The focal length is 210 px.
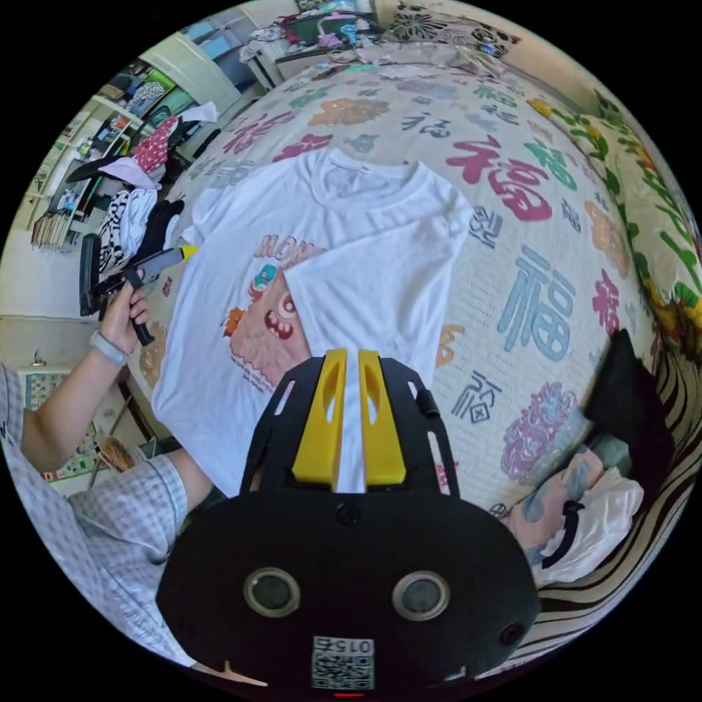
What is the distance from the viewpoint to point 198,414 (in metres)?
0.30

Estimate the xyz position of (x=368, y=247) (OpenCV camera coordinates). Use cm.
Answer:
(2.1, -13.4, 23.6)

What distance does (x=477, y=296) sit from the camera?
0.699ft

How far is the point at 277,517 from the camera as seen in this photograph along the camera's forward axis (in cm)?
4.2

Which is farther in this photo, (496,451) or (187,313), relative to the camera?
(187,313)

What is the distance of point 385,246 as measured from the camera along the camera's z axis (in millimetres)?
231

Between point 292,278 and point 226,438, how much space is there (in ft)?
0.90

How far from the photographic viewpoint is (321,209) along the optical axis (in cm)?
24.9

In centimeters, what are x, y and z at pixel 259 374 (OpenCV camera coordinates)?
(-12.8, 2.5, 26.9)

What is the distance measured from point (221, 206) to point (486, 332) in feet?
1.64

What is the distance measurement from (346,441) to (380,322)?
0.505 ft

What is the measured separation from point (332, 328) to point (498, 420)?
0.24 metres

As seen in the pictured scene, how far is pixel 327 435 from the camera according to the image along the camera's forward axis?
0.235 feet

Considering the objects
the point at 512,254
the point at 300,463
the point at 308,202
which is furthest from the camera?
the point at 308,202

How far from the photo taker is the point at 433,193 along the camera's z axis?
21.1cm

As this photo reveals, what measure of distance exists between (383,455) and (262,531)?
44 millimetres

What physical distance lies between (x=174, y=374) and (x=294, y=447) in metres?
0.41

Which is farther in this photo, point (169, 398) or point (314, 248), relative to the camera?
point (169, 398)

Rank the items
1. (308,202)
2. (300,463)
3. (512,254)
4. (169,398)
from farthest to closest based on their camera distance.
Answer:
(169,398)
(308,202)
(512,254)
(300,463)

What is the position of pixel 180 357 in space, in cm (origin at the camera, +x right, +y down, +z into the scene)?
(-32.1, 0.4, 30.8)

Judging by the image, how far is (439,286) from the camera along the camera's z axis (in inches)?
8.72

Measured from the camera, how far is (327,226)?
247mm

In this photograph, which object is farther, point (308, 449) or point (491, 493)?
point (491, 493)
